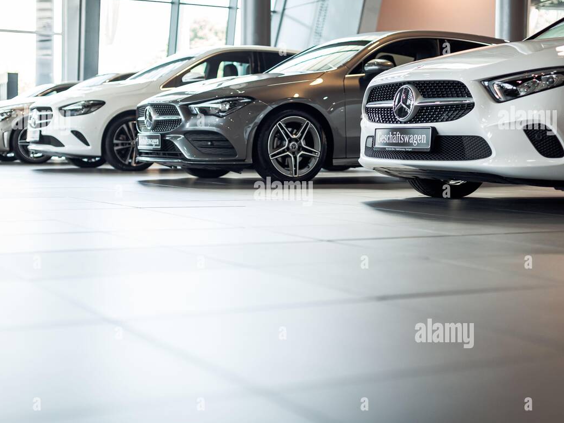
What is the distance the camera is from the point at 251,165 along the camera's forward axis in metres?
8.45

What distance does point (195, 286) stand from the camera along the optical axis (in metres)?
3.24

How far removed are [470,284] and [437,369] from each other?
112 centimetres

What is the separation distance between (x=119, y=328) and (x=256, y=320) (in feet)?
1.34

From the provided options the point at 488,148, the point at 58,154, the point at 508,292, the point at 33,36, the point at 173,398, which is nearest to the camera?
the point at 173,398

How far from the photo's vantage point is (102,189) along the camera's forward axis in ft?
26.3

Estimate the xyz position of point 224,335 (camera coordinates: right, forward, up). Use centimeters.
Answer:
(-16, 255, -35)

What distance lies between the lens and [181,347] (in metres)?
2.42

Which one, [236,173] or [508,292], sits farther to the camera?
[236,173]

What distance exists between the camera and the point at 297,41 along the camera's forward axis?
24138 millimetres

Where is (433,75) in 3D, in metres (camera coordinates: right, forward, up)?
(1.01, 6.07, 0.91)

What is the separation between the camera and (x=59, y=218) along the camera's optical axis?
5459 mm

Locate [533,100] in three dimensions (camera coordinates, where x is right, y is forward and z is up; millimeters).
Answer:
(1522, 5526, 675)

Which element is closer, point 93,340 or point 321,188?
point 93,340

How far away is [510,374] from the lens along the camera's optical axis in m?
2.22

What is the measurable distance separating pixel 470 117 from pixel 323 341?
356cm

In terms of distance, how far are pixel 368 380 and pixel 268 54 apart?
9.28 meters

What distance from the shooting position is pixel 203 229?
16.1 feet

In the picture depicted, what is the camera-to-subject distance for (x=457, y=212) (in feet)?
20.0

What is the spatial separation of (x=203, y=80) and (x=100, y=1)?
14.7 meters

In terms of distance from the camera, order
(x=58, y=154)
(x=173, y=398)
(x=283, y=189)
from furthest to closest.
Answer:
(x=58, y=154) → (x=283, y=189) → (x=173, y=398)

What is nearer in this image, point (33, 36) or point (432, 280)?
point (432, 280)

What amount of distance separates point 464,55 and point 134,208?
8.08 feet
